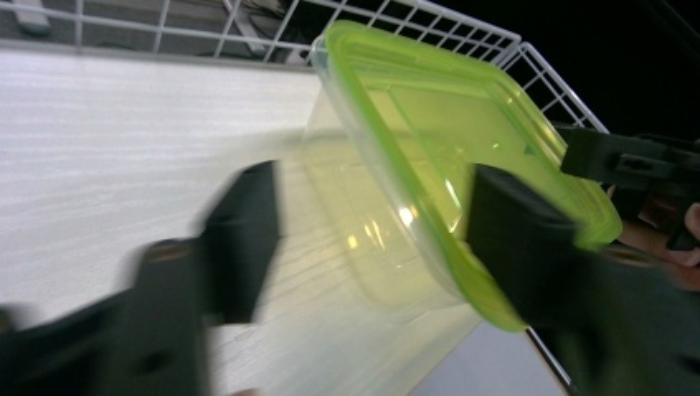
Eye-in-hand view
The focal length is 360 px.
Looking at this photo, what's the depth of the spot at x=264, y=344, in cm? 28.7 cm.
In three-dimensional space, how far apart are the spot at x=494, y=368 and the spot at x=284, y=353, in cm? About 28.8 cm, straight-line.
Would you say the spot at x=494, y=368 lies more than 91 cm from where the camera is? No
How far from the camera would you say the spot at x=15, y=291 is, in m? Approximately 0.222 m.
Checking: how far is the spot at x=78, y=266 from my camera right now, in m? Approximately 0.246 m.
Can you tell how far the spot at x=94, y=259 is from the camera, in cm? Maybe 25.4 cm.
